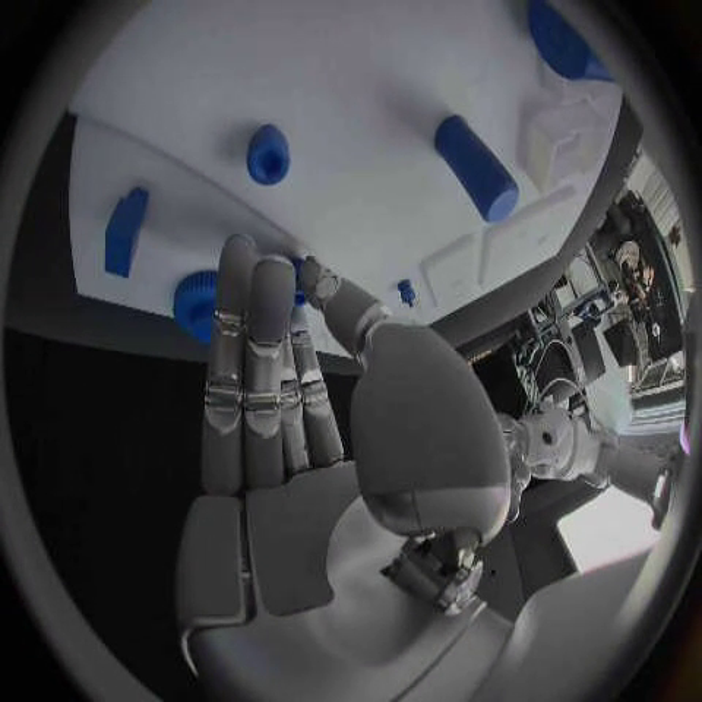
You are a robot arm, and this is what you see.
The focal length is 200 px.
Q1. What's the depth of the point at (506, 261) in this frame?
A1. 18.0 centimeters

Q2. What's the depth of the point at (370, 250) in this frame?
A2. 12.9 centimeters

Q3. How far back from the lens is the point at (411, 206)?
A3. 9.8 centimeters

